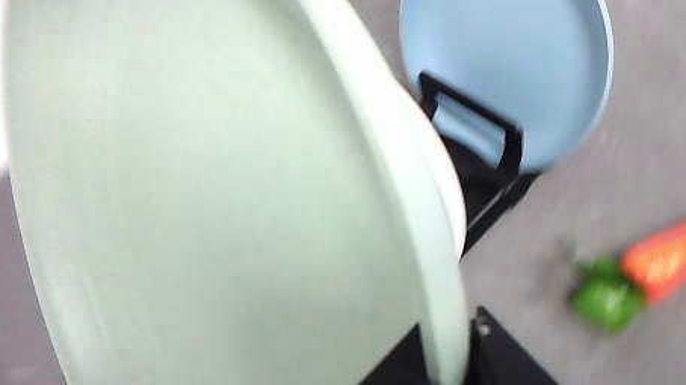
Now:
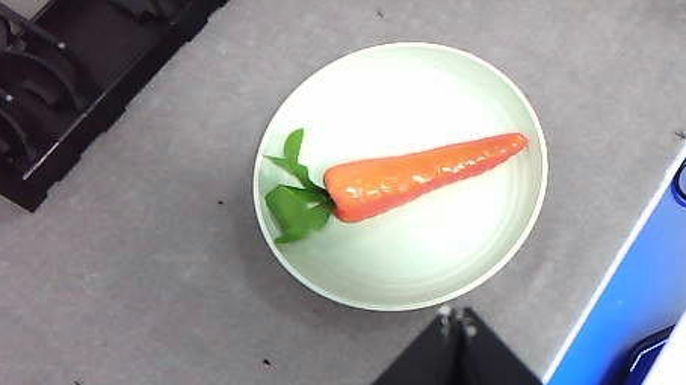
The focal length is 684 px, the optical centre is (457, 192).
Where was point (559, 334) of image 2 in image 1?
out of view
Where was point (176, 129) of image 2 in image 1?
out of view
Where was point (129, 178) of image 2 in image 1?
out of view
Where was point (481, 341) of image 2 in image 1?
on the gripper
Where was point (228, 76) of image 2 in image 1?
hidden
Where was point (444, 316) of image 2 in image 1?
on the gripper
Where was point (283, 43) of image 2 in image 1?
hidden
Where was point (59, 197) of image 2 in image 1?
out of view
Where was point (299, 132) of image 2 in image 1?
out of view
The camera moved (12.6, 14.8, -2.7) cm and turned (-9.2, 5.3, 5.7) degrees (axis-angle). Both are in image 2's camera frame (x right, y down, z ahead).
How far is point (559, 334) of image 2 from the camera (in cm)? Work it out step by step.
In image 1: out of view, so can't triangulate
Depth by eye ≈ 43.2 cm
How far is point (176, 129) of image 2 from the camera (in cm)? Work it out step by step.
In image 1: out of view, so can't triangulate
Depth by eye ≈ 52.3 cm
